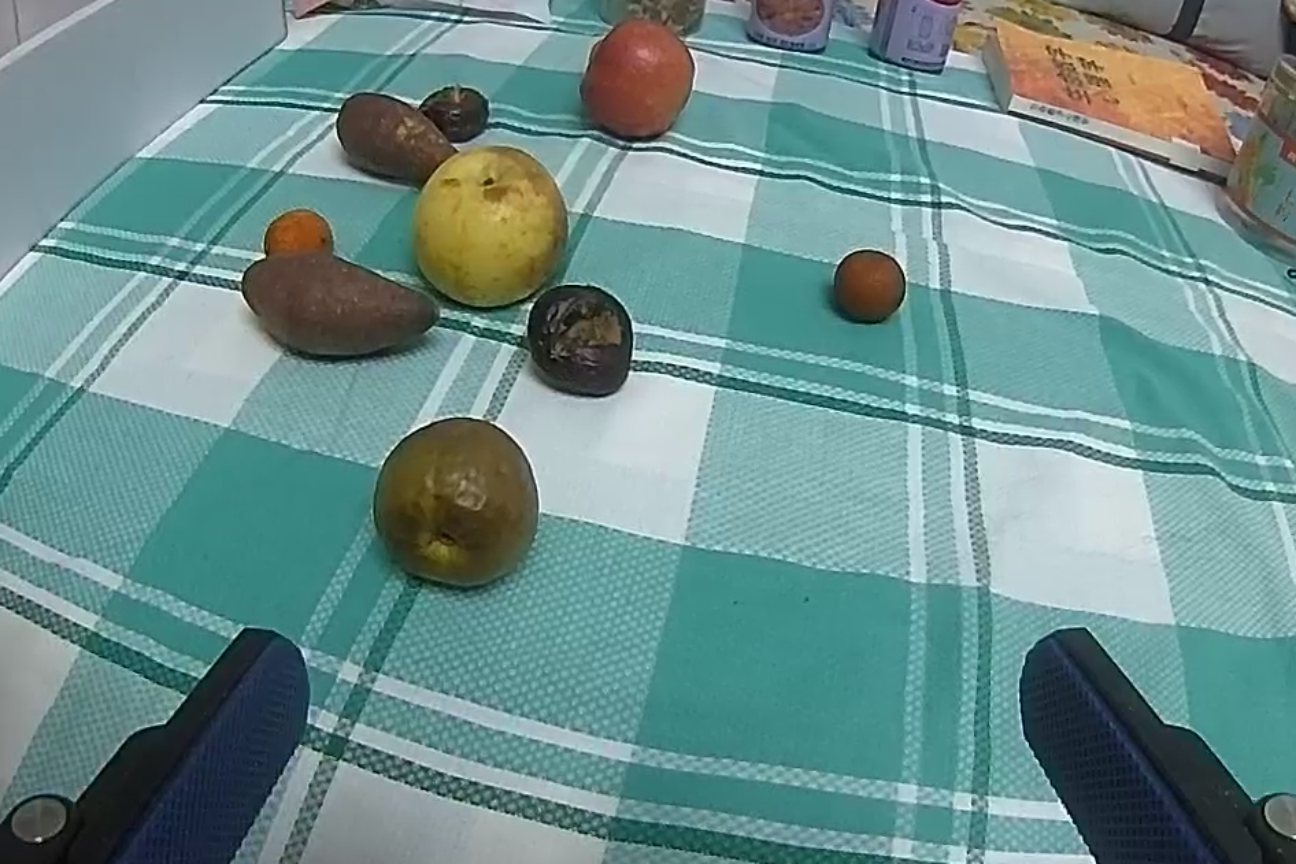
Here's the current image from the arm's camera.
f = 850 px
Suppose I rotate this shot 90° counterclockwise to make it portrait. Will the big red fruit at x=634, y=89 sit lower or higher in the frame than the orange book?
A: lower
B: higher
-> A: lower
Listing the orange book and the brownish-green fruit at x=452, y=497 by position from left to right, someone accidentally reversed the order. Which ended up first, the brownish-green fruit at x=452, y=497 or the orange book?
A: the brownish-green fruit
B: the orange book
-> B: the orange book
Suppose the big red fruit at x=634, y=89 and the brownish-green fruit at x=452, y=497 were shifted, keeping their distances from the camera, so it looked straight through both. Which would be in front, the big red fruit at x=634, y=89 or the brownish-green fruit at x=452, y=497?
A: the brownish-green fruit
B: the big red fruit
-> A: the brownish-green fruit
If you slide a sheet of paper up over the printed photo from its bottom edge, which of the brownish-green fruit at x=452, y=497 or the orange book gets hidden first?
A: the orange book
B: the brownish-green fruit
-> B: the brownish-green fruit
